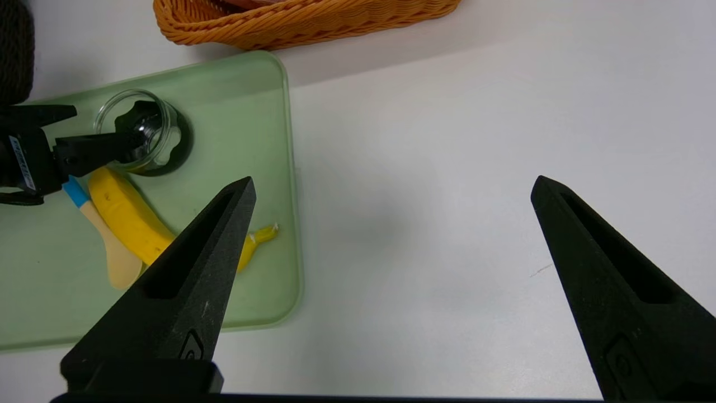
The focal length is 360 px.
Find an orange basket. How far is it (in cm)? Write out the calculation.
Location: (294, 23)
Edges: (158, 25), (409, 25)
Span in pixels = 409 − 158 = 251 px
Real span ≈ 22.2 cm
Depth = focal length × real span / span in pixels = 360 × 22.2 / 251 = 31.8 cm
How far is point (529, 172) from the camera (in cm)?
31.0
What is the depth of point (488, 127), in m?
0.324
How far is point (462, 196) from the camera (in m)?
0.316
